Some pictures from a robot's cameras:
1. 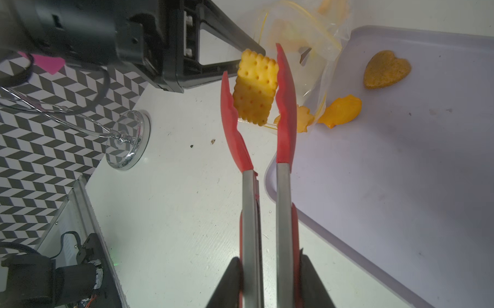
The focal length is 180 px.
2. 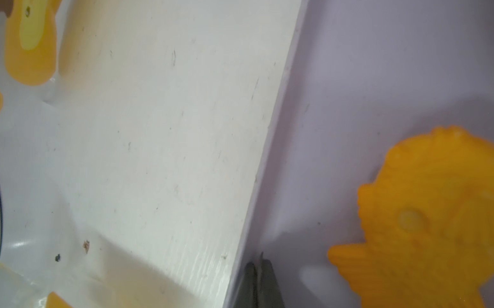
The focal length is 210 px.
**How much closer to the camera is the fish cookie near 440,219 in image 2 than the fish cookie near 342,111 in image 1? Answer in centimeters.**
16.7cm

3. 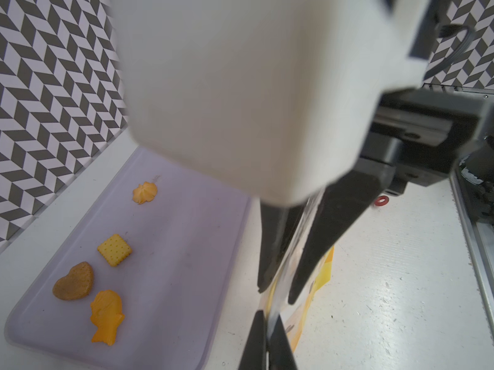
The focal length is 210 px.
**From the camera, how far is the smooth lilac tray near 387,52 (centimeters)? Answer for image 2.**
about 8.2cm

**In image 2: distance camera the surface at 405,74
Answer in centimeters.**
about 7.9cm

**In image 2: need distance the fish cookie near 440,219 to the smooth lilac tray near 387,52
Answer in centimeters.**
about 5.6cm

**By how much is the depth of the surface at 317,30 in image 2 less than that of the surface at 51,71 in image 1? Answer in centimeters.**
31.6cm

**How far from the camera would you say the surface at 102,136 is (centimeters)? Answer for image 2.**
about 15.8cm

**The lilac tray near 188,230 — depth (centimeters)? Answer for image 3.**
about 33.8cm

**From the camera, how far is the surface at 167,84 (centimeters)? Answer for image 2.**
about 13.0cm

